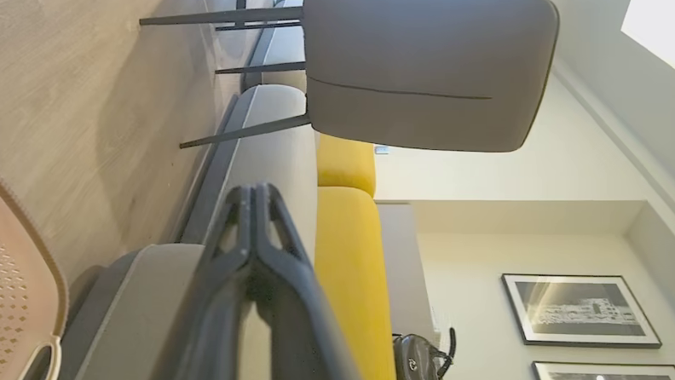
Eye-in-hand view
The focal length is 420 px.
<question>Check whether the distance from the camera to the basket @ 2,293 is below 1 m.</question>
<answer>Yes.</answer>
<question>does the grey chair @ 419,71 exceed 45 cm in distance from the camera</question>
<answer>Yes.</answer>
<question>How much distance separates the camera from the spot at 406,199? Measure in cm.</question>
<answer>271.8 cm.</answer>
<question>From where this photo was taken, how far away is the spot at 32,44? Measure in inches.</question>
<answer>22.9 in.</answer>
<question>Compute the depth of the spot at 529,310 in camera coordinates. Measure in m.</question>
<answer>2.499 m.</answer>
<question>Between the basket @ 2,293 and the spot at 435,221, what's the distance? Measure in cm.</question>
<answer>259.5 cm.</answer>
